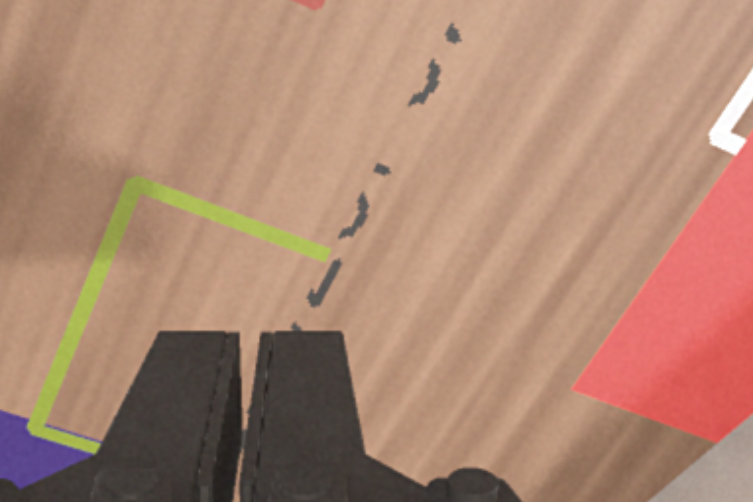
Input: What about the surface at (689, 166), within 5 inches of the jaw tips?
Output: yes
